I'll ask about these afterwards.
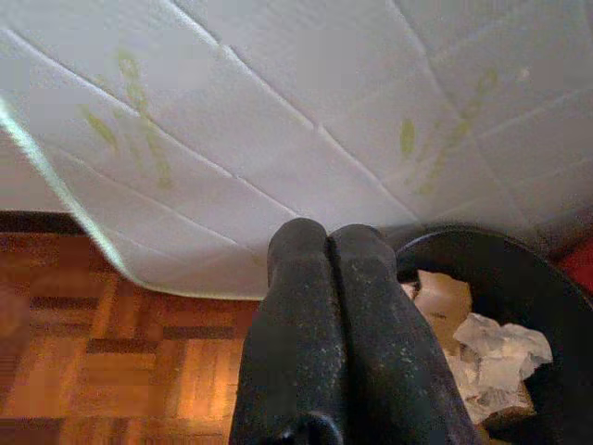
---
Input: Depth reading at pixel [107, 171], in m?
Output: 0.387 meters or so.
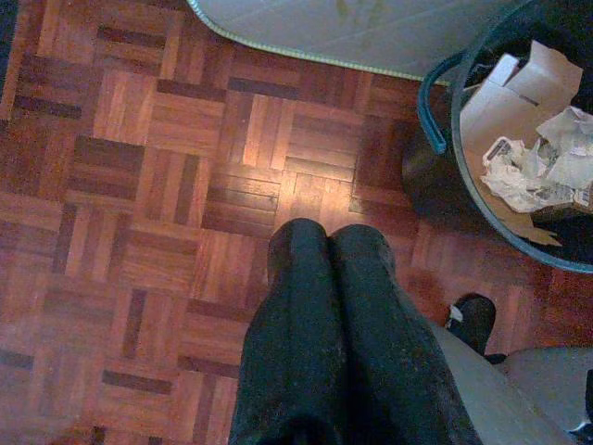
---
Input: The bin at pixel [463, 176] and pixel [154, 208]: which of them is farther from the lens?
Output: Farther: pixel [154, 208]
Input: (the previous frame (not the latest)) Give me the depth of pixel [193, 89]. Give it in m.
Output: Close to 0.303 meters.
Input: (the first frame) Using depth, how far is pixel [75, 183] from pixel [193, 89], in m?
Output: It comes to 0.196 meters.
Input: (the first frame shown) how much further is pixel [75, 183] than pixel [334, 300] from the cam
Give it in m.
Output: I'd say 0.336 meters.
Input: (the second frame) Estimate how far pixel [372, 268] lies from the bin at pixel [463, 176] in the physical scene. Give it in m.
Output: 0.320 meters or so.
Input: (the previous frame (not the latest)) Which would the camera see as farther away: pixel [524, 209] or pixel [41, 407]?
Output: It would be pixel [41, 407].
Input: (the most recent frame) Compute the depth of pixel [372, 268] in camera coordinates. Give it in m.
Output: Maybe 0.073 meters.
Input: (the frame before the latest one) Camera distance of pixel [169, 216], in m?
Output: The camera is 0.459 meters from pixel [169, 216].
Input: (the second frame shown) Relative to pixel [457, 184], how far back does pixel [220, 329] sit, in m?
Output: Pixel [220, 329] sits 0.264 meters further back.
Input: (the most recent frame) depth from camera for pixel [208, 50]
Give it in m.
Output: It's 0.641 meters away.
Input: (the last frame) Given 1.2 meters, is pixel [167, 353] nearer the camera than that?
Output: yes
